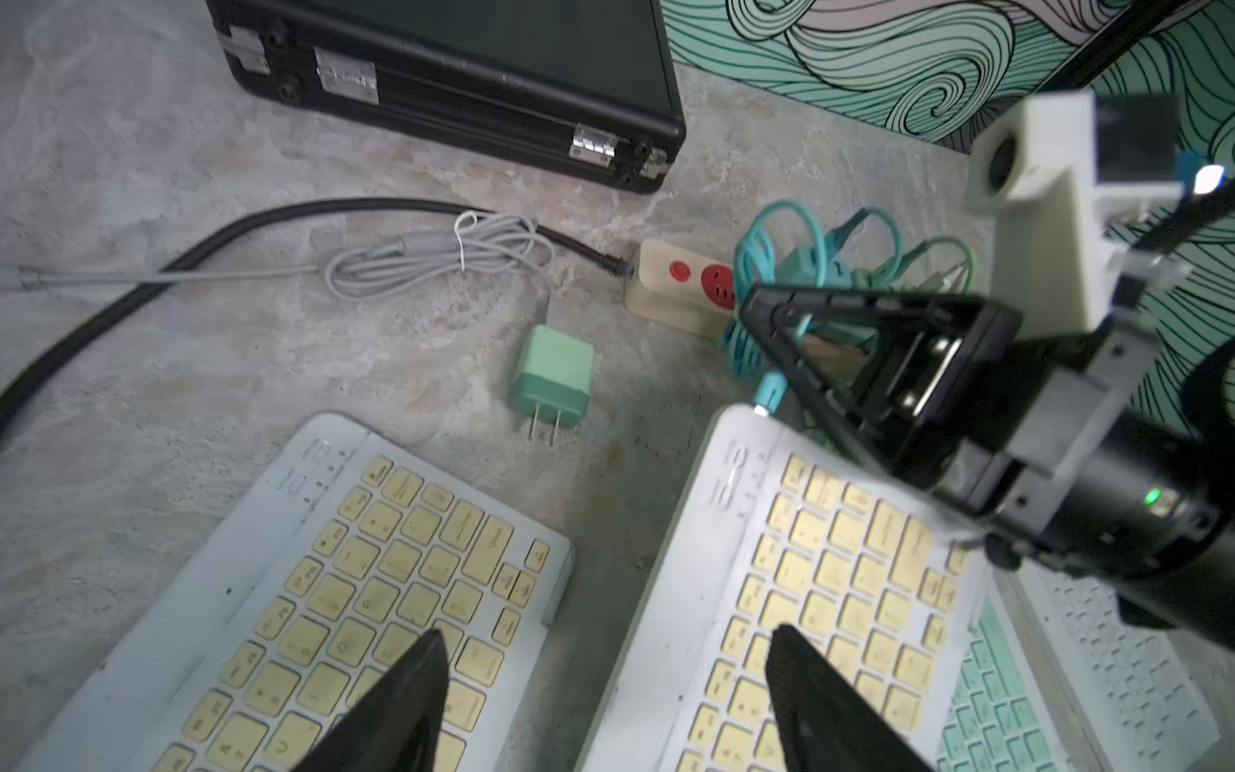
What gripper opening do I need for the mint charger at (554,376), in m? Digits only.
0.043
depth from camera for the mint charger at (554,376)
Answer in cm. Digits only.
24.2
